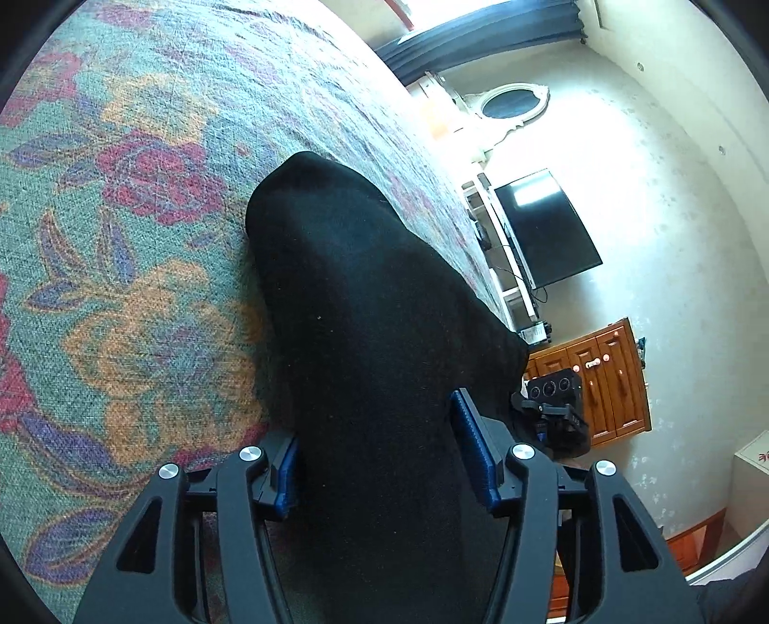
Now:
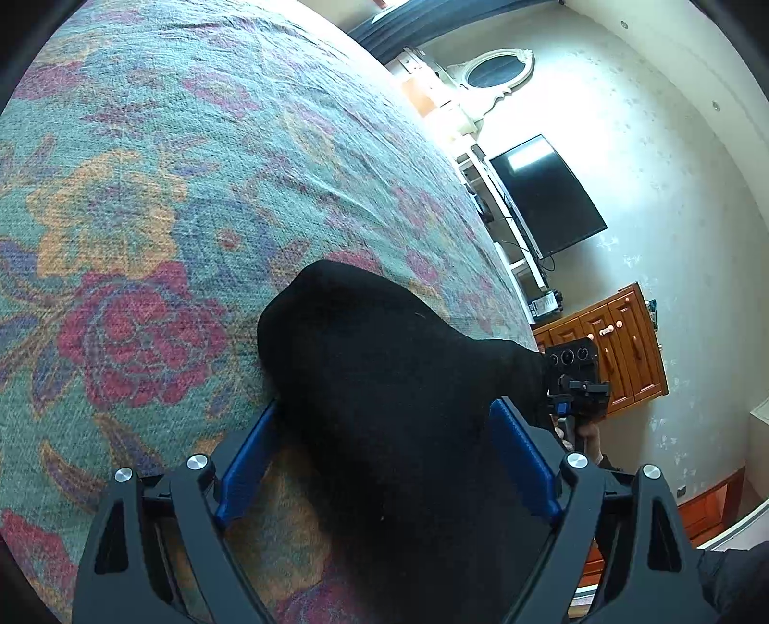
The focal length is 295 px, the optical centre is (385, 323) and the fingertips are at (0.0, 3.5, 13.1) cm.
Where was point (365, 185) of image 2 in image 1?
[363, 162]
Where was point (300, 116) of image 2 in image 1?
[315, 99]
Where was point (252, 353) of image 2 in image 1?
[238, 223]
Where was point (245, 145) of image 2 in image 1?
[268, 102]
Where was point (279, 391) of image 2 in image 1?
[253, 257]
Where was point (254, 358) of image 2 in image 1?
[239, 228]
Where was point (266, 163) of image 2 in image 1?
[281, 118]
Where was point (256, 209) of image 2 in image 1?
[267, 140]
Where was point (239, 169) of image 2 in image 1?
[260, 114]
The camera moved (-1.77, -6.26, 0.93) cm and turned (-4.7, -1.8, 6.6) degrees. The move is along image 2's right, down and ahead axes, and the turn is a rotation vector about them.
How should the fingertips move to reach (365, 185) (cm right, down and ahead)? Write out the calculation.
Match in image 1: (363, 162)
Lens distortion: too large to triangulate
Depth by eye ≈ 26.9 cm
Right of the camera ≈ -2.0 cm
Down from the camera ≈ -13.7 cm
From the fingertips = (right, down, depth) - fingertips = (-2.0, -13.7, 26.9) - (0.0, 3.5, 13.1) = (-2.0, -17.2, 13.8) cm
Between the fingers? no
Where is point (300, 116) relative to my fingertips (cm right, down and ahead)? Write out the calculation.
Match in image 1: (315, 99)
Lens distortion: too large to triangulate
Depth by eye ≈ 22.6 cm
Right of the camera ≈ -8.3 cm
Down from the camera ≈ -20.1 cm
From the fingertips = (right, down, depth) - fingertips = (-8.3, -20.1, 22.6) - (0.0, 3.5, 13.1) = (-8.3, -23.6, 9.5) cm
Between the fingers? no
